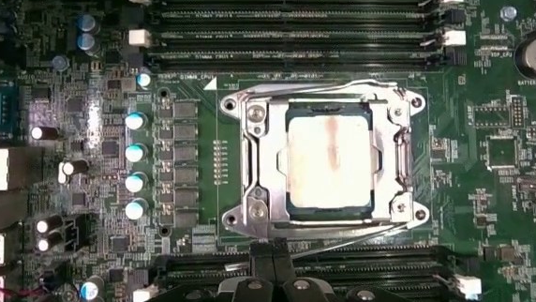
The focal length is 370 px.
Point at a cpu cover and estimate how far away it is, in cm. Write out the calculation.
Position in the image: (263, 166)
Endpoints: (241, 161), (412, 157)
Size in pixels = √((412 - 241)² + (161 - 157)²) = 171 px
True size ≈ 8.3 cm
Depth = focal length · true size / size in pixels = 370 · 8.3 / 171 = 18.0 cm
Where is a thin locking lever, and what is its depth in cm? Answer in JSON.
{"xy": [353, 239], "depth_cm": 18.0}
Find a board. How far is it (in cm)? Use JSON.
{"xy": [61, 82], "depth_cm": 17.9}
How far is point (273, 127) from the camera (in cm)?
17.7
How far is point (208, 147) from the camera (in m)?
0.181
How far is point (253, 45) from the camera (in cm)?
18.3
